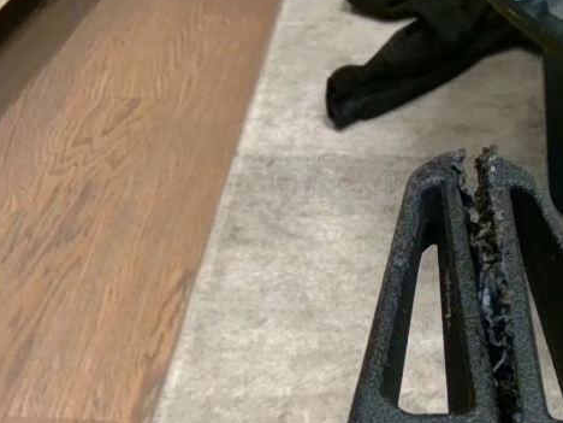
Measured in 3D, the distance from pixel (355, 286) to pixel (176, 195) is thirty-two centimetres.
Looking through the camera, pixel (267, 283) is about one hundred two centimetres away.
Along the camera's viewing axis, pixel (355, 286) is one hundred centimetres out.
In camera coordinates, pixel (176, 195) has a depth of one hundred seventeen centimetres.
